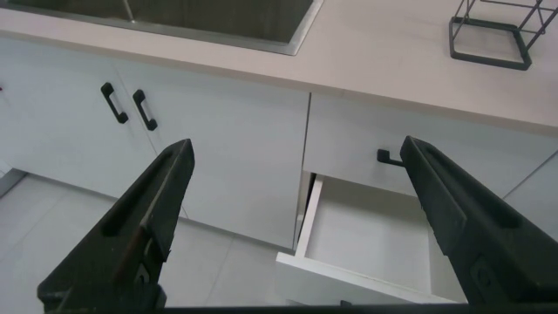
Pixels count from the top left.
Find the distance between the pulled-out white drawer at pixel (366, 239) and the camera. 26.7in
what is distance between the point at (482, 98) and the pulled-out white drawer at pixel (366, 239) 15.7in
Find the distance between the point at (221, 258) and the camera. 36.0in
